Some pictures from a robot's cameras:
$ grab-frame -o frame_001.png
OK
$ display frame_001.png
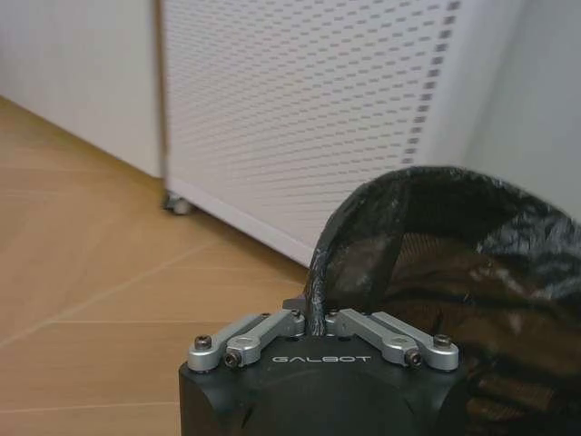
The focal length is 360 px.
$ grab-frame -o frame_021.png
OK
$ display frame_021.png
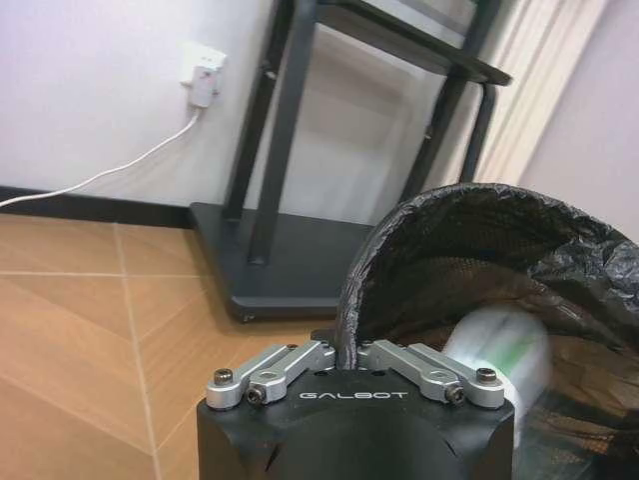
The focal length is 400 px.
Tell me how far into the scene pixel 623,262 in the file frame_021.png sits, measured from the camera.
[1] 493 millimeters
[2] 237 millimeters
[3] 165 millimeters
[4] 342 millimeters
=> [2]
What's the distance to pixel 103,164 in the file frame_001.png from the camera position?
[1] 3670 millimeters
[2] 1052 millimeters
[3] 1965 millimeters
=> [2]
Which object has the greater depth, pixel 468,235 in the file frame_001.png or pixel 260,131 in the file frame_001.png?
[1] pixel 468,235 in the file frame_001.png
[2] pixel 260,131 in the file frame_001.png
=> [2]
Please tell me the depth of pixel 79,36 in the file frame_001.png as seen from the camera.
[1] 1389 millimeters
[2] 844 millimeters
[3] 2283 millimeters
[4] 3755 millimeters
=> [2]
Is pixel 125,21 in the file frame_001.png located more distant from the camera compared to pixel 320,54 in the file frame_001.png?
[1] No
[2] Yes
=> [2]
